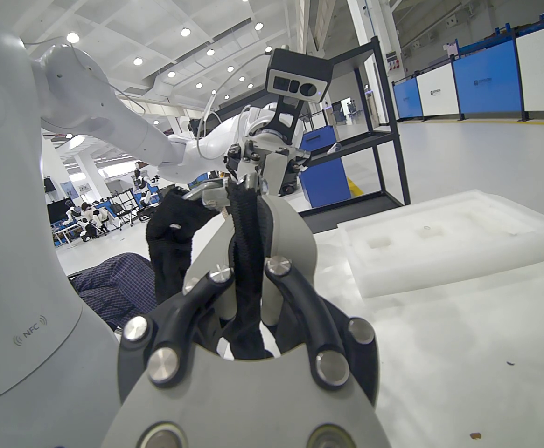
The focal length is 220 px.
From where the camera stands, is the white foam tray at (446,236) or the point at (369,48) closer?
The white foam tray at (446,236)
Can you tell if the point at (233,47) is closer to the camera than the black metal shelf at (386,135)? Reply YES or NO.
NO
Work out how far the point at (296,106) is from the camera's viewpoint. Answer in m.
Around 0.282 m
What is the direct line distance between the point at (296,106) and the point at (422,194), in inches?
Around 85.2 in
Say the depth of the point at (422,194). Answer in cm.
Around 201.0 cm
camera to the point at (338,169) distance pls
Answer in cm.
Around 234.0 cm
